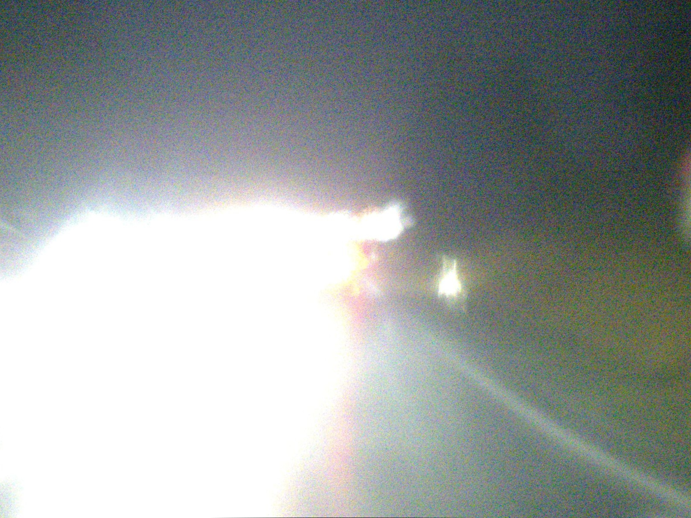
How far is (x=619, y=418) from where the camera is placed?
13019 mm

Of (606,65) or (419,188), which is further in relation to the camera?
(419,188)

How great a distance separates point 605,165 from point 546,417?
254 cm

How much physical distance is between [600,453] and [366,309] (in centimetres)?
2099

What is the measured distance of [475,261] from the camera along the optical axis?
30.1 m

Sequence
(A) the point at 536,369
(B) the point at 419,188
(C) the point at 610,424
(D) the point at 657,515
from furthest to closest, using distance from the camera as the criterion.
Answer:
(B) the point at 419,188
(A) the point at 536,369
(C) the point at 610,424
(D) the point at 657,515

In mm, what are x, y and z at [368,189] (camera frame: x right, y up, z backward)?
(1196, 3582, -77170)

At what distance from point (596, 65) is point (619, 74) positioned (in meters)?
0.25

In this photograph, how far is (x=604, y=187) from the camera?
14.0m

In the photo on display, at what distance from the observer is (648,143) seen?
13861mm

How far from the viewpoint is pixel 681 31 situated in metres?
13.6

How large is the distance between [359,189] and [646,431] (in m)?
65.1

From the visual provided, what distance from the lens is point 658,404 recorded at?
13.8m

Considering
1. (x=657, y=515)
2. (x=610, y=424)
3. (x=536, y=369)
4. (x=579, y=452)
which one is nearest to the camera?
(x=657, y=515)

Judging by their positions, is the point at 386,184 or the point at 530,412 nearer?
the point at 530,412

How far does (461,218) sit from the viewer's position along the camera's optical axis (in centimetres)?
7700

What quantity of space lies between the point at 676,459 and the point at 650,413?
7.95 feet

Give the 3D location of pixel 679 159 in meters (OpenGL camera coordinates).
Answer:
(3.11, 0.92, -13.79)

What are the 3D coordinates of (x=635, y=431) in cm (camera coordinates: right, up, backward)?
(245, -144, -1250)

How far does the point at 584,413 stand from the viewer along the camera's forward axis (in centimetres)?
1387

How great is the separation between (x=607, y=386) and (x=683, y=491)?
269 inches

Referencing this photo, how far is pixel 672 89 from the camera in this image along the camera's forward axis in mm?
13758

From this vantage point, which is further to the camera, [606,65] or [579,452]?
[606,65]
